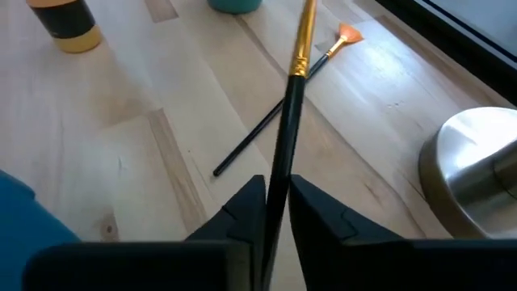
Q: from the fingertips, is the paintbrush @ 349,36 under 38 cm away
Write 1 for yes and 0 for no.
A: 1
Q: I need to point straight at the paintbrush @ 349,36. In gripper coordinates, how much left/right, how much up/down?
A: 6.9 cm to the right and 6.3 cm up
